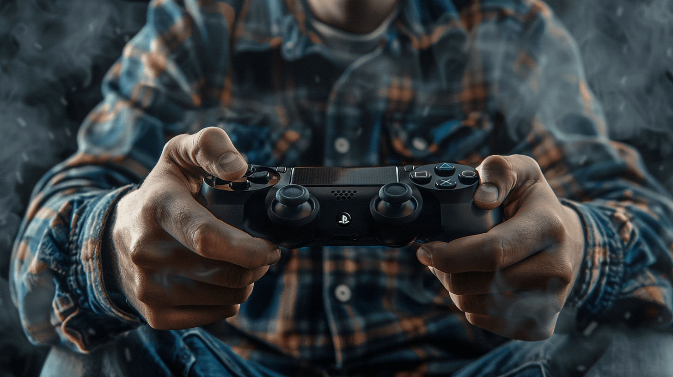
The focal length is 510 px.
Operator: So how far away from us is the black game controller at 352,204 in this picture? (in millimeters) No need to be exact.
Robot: 273 millimetres.
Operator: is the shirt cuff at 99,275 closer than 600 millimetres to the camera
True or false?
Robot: True.
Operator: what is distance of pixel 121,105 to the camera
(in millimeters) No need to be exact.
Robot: 435 millimetres.
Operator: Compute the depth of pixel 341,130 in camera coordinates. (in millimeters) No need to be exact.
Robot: 439 millimetres.
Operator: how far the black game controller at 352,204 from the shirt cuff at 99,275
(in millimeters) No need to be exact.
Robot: 168 millimetres.
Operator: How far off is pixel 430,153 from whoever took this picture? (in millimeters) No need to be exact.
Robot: 445 millimetres.
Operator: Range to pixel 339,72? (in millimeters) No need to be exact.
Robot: 456 millimetres.
